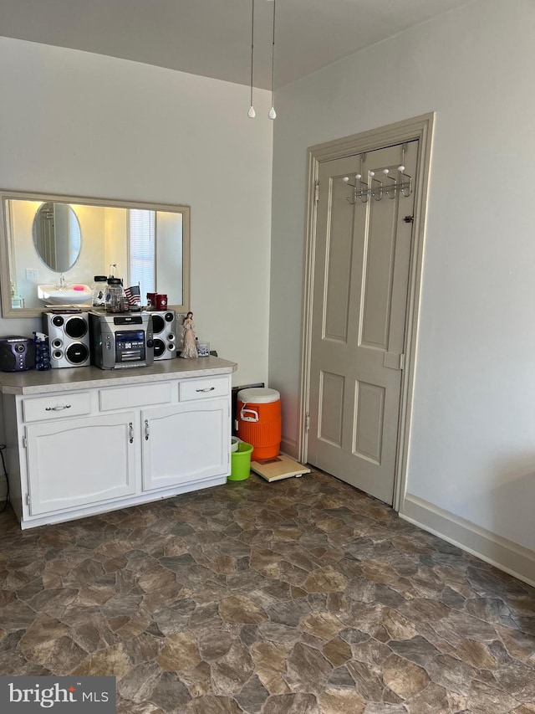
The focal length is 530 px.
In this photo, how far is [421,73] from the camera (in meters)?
2.78

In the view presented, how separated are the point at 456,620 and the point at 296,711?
83 cm

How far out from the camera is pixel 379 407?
3.25m

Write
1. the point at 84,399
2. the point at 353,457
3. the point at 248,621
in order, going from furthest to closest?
1. the point at 353,457
2. the point at 84,399
3. the point at 248,621

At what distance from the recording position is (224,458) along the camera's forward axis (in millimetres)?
3428

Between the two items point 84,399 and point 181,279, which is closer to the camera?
point 84,399

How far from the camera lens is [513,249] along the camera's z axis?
7.97ft

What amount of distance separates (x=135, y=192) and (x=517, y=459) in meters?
2.73

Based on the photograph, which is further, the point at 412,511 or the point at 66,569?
the point at 412,511

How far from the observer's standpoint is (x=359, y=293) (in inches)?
129

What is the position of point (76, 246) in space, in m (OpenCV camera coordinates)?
(-1.17, -0.68, 3.24)

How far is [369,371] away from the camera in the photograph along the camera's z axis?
3.27 m

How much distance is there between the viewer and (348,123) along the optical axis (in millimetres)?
3264

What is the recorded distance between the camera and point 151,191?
3.49 meters

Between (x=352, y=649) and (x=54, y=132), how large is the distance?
3122 mm

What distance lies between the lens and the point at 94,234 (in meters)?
3.29

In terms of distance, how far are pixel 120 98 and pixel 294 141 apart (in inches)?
47.0

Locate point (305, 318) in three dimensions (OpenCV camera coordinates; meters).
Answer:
(0.27, -0.27, 3.76)

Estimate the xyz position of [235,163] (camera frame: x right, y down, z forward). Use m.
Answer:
(-0.23, -1.39, 3.80)

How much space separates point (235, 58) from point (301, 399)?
2.28 metres

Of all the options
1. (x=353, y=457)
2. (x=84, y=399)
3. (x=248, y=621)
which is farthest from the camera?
(x=353, y=457)

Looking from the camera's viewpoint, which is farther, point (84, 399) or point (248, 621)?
point (84, 399)

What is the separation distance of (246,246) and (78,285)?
1277mm
